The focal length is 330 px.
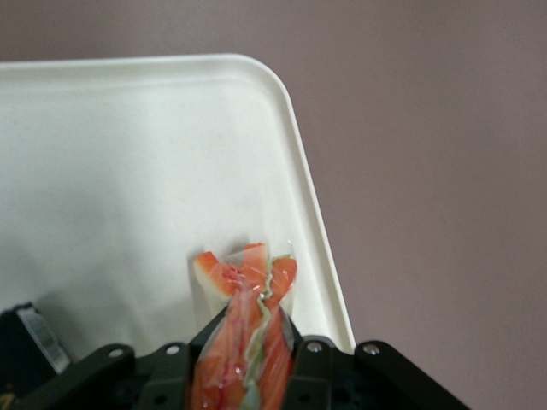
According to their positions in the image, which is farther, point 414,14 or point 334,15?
point 414,14

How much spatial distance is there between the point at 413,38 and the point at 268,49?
13.8cm

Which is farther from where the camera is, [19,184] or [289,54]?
[289,54]

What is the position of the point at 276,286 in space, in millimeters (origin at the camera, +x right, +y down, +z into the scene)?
(0, 37, 151)

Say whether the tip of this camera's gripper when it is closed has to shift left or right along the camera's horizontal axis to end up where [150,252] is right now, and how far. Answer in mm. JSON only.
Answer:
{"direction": "left", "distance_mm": 60}

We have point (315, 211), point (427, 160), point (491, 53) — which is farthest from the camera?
point (491, 53)

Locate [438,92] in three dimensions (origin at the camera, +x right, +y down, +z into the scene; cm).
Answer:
(13.9, -9.8, 28.3)

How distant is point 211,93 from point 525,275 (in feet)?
0.98

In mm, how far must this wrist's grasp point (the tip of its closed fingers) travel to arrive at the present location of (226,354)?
41

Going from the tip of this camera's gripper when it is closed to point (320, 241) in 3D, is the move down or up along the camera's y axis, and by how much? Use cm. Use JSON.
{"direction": "up", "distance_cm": 3.0}

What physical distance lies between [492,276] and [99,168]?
11.88 inches

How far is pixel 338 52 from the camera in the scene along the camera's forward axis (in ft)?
0.83

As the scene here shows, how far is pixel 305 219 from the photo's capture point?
0.22 m

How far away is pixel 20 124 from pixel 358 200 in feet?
0.68

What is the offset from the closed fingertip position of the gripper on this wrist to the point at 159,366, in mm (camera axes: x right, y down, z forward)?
(-26, -4, -55)

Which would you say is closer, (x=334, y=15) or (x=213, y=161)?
(x=213, y=161)

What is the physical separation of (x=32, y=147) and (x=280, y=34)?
17.3 cm

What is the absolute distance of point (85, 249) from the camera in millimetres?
171

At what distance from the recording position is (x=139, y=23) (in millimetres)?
202

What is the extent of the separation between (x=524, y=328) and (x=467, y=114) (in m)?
0.19

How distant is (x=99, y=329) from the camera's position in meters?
0.17

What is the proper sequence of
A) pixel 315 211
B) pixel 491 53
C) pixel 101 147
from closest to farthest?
pixel 101 147, pixel 315 211, pixel 491 53

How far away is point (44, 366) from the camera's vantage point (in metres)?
0.14

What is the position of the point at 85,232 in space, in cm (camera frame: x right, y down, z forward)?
(-10.1, 1.4, 17.2)

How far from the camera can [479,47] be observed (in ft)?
1.02

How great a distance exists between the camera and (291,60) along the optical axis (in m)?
0.24

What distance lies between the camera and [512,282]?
27.8 cm
